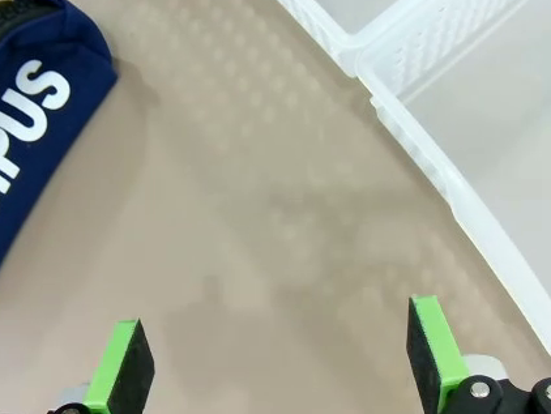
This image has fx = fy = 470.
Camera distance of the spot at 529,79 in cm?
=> 23.4 centimeters.
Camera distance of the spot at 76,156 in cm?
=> 27.4 centimeters.
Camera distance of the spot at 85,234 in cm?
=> 27.0 centimeters.
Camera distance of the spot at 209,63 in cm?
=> 26.4 centimeters.
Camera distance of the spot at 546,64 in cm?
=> 23.3 centimeters.
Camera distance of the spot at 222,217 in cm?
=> 25.7 centimeters.
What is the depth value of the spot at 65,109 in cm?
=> 26.0 centimeters.
